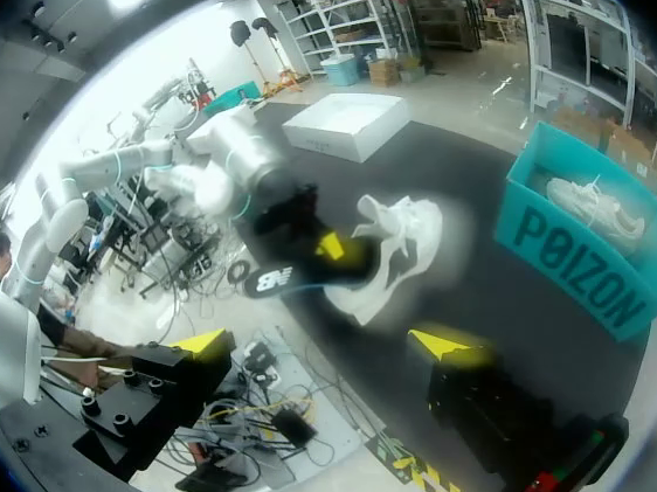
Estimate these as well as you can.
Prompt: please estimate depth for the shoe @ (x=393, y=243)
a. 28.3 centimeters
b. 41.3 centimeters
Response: b.

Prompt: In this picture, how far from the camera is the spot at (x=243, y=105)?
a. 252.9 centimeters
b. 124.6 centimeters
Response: b.

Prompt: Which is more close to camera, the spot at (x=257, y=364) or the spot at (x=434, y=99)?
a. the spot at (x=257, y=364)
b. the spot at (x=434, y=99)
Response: a.

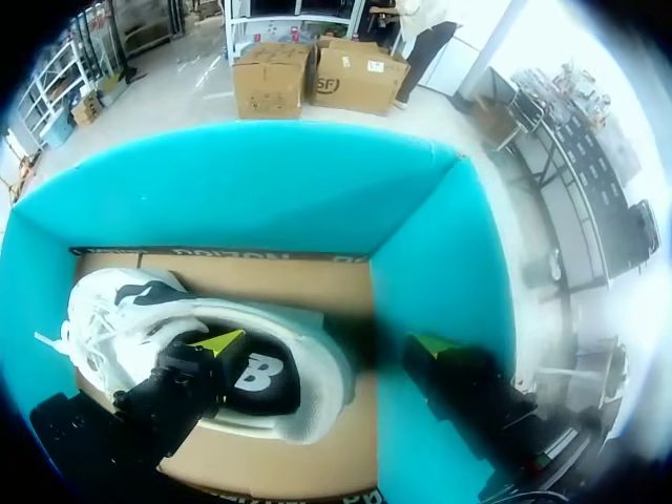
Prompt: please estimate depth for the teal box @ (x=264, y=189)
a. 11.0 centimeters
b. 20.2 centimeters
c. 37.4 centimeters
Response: a.

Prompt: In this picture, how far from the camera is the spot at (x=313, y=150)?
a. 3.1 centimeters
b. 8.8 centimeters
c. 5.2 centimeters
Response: b.

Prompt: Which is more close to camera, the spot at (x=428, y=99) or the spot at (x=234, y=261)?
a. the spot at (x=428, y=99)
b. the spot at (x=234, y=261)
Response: b.

